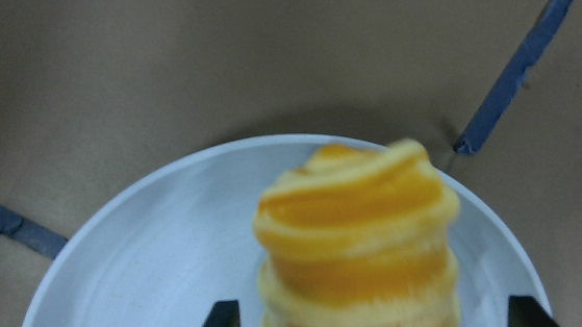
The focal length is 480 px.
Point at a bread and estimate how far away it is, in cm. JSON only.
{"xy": [359, 252], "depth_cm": 14.7}
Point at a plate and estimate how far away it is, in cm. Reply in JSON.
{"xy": [147, 274], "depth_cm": 18.6}
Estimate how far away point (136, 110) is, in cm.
18.5
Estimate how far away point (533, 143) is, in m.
0.201
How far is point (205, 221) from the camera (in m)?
0.186
